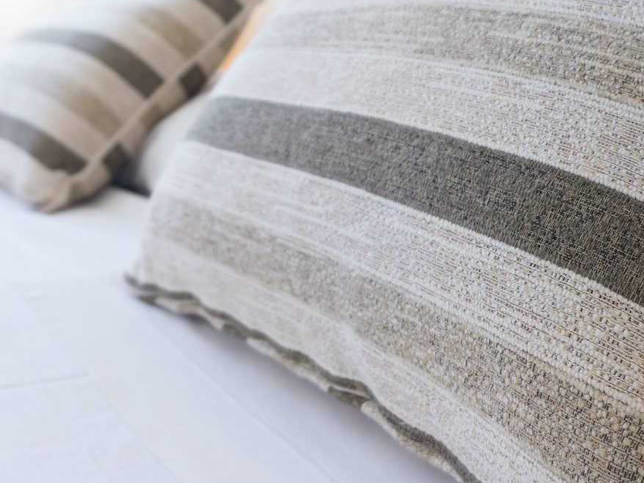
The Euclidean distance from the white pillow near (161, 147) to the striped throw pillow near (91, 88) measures 0.13 m.
